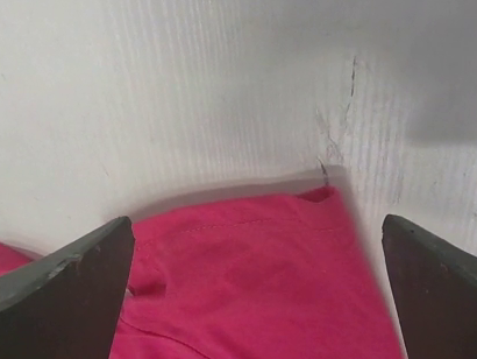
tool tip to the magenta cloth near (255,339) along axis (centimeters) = 0.9
